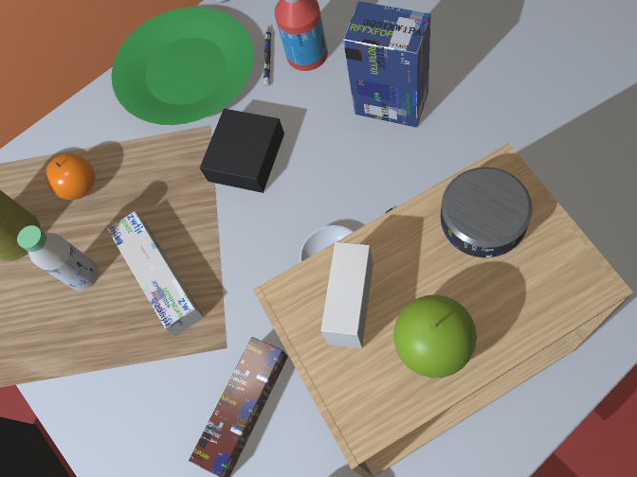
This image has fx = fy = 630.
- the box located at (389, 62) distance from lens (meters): 0.825
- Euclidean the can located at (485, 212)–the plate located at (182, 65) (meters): 0.644
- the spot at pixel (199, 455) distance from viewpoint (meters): 0.762
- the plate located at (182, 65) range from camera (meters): 1.045
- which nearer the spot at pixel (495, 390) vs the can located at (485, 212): can located at (485, 212)
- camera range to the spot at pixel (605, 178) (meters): 0.868
